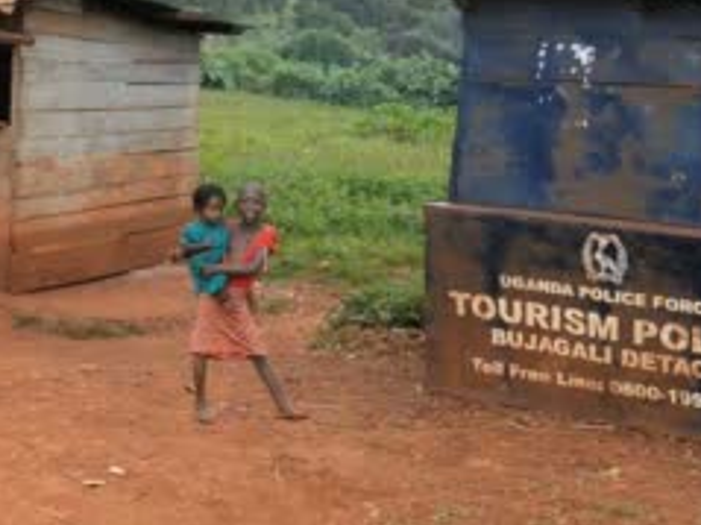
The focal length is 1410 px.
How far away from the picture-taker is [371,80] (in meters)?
39.4

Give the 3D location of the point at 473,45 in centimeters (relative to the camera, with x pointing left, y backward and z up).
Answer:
(-60, -701, 107)

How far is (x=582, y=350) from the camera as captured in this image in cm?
684

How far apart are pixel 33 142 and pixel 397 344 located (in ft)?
10.3

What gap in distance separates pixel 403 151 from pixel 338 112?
10740 mm

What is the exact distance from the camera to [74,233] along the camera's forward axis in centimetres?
1058

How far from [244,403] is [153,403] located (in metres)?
0.46

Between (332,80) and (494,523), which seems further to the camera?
(332,80)

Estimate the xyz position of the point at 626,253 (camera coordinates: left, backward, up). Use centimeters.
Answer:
(-124, -663, 5)

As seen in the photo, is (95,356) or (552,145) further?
(95,356)

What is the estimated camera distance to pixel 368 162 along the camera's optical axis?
19.8 metres

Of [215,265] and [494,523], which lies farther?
[215,265]

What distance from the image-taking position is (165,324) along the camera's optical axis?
9697mm

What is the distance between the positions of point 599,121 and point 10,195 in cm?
471

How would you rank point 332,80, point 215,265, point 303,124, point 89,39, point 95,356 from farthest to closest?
point 332,80 > point 303,124 > point 89,39 > point 95,356 > point 215,265

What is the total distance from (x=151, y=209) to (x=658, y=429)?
594 cm

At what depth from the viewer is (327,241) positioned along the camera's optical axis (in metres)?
12.9

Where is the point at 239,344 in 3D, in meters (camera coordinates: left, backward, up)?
(0.53, -6.68, -0.39)

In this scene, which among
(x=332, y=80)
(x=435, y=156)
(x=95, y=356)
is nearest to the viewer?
(x=95, y=356)

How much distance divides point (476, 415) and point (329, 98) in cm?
3229

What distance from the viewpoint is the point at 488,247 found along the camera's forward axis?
6916 mm

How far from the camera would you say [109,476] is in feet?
19.0

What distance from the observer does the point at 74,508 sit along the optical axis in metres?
5.39
